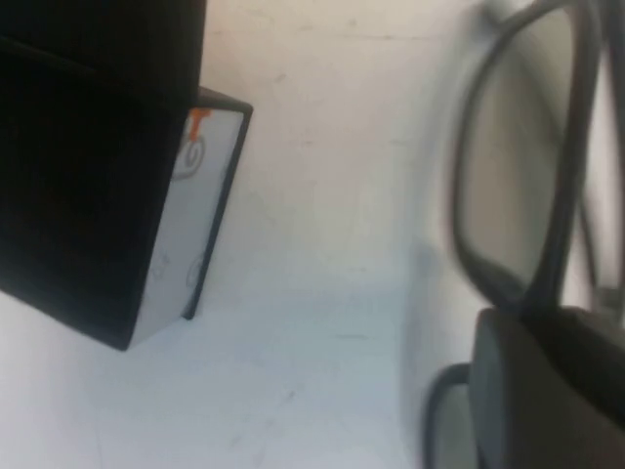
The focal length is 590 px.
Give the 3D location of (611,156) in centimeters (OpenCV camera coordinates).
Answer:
(7.0, -2.1, 13.9)

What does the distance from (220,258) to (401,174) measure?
0.06 m

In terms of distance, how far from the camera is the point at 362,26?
5.90 inches

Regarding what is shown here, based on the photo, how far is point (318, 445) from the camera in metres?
0.17

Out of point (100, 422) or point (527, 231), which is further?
point (100, 422)

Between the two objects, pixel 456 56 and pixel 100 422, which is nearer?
pixel 456 56

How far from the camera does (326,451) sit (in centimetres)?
17.1

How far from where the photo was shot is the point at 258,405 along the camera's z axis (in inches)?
6.92

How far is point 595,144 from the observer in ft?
0.46

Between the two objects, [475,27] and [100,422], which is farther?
[100,422]

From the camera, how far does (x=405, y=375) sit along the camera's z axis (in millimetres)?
161

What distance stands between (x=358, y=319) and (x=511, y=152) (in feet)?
0.19

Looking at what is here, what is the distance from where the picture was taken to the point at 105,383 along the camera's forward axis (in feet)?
0.62

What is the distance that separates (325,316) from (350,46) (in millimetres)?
72

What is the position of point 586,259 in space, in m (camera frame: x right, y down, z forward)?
(0.067, 0.003, 0.145)

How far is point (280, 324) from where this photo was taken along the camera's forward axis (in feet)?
0.56

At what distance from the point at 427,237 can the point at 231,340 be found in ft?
0.22

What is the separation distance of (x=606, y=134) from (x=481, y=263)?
0.135 ft

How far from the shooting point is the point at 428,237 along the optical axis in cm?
15.0

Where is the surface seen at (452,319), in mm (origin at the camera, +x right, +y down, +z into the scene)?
(37, 19, 155)

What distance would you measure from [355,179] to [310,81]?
2.8 cm
